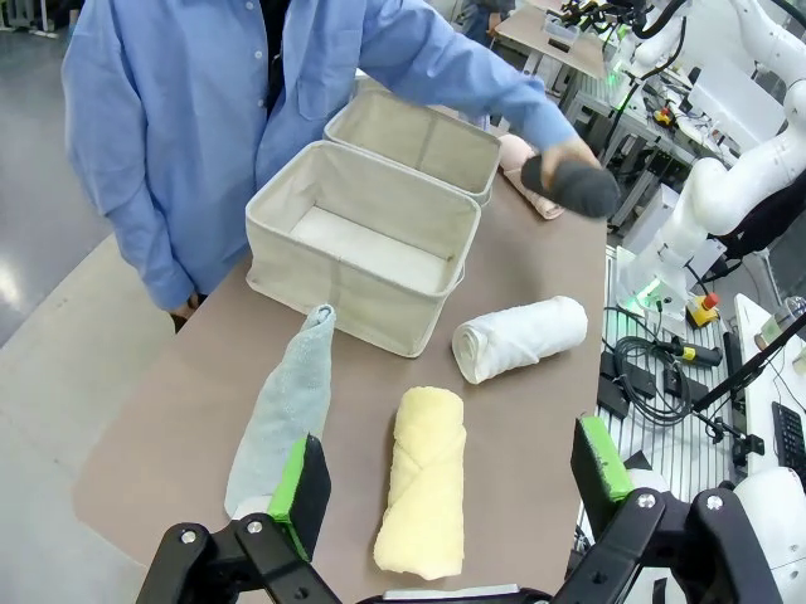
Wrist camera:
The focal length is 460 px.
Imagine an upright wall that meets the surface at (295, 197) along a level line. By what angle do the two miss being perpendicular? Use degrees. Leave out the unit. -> 85
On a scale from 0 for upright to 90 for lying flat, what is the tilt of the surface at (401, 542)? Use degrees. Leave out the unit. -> 53
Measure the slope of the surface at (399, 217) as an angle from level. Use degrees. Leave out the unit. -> 90
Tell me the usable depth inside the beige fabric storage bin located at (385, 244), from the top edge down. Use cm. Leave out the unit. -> 13.1
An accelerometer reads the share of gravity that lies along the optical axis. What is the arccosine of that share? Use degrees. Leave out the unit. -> 41
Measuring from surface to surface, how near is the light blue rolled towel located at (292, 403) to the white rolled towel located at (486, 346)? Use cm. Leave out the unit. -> 21.5
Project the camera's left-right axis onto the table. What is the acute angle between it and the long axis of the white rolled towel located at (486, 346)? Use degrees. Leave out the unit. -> 22
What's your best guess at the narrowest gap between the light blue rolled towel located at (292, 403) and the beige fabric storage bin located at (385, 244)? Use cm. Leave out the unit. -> 12.7
